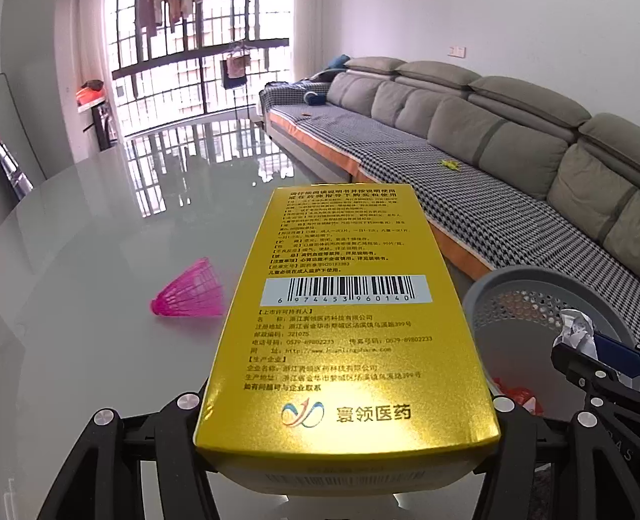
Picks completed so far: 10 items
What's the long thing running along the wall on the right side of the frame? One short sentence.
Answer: It's a sofa with grey cushions and a black-and-white patterned cover.
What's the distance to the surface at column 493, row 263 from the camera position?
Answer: Approximately 83.9 cm
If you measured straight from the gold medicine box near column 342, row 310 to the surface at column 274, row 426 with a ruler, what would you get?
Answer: Approximately 4.2 cm
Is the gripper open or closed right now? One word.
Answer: Open
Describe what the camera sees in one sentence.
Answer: A gold box with Chinese text and a barcode sits between black gripper jaws over a glossy table, with a pink item on the table, a grey bin and a long cushioned sofa nearby, and a barred window behind.
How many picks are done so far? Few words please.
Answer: 10 items picked
